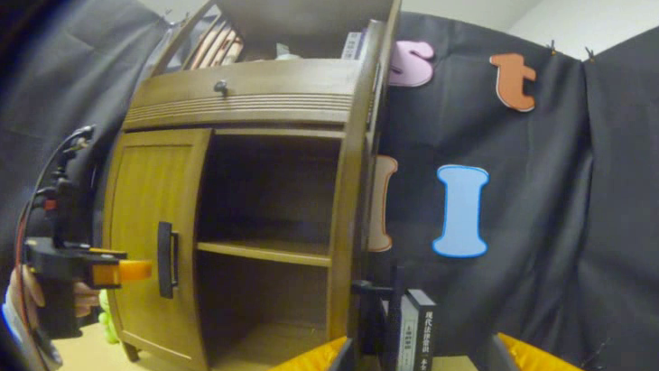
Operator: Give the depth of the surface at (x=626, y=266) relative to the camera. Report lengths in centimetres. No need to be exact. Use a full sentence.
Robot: From where the picture was taken, the surface at (x=626, y=266) is about 47 centimetres away.
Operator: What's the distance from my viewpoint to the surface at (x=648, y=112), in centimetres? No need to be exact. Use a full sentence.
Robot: The surface at (x=648, y=112) is at a depth of 47 centimetres.
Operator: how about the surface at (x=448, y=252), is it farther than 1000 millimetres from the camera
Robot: no
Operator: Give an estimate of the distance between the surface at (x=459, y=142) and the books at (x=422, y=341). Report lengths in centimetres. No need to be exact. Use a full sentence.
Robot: The actual distance between the surface at (x=459, y=142) and the books at (x=422, y=341) is close to 66 centimetres.
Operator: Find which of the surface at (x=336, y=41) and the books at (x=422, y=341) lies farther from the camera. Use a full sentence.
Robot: Seen from the camera, of the surface at (x=336, y=41) and the books at (x=422, y=341) the further one is the surface at (x=336, y=41).
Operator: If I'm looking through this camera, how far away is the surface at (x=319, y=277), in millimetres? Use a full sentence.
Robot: Seen from the camera, the surface at (x=319, y=277) lies at a depth of 811 millimetres.
